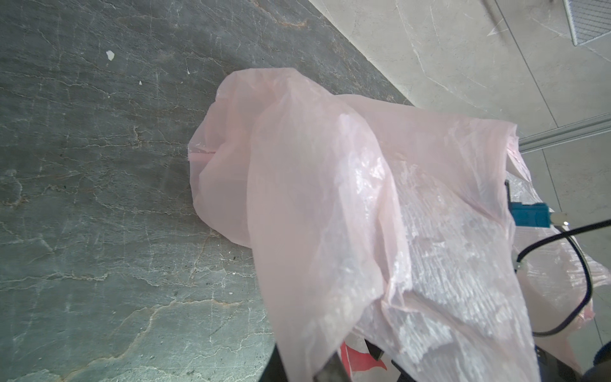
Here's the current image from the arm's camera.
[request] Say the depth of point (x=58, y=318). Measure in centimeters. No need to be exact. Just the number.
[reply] 16
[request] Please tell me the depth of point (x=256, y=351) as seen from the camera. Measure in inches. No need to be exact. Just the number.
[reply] 9
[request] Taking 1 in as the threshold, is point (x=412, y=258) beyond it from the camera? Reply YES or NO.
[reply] YES.
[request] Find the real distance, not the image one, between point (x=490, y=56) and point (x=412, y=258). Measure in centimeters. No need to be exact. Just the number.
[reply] 66
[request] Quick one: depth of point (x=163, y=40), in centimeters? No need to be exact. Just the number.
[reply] 25
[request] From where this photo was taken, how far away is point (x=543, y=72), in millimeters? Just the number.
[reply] 514
